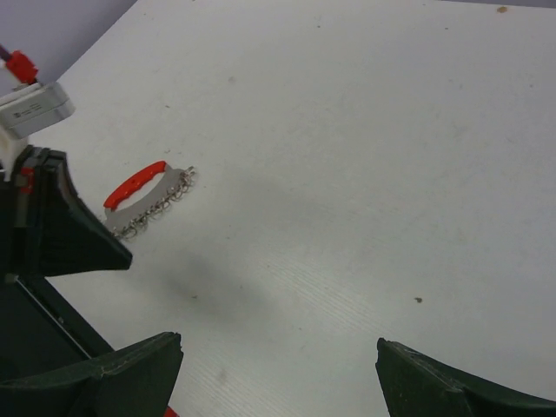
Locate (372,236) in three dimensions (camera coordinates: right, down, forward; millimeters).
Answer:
(103, 32, 366)

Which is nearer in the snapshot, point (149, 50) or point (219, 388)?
point (219, 388)

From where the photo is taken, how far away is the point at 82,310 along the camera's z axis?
44.6 centimetres

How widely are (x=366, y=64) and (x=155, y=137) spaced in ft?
1.127

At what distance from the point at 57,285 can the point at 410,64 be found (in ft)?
1.881

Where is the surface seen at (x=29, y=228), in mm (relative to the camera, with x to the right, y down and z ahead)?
(-184, 16, 252)

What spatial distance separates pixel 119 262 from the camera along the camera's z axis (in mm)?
304

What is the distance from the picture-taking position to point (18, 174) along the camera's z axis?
23.5 centimetres

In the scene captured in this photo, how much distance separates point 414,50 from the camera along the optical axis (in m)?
0.458

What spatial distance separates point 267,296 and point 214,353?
82mm

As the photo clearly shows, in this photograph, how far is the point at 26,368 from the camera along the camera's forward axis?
0.420 metres

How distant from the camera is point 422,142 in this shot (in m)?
0.394

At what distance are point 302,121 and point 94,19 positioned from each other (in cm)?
57.5

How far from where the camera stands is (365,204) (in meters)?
0.384

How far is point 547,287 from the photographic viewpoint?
0.967 ft

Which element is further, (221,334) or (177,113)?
(177,113)

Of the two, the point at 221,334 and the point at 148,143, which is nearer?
the point at 221,334
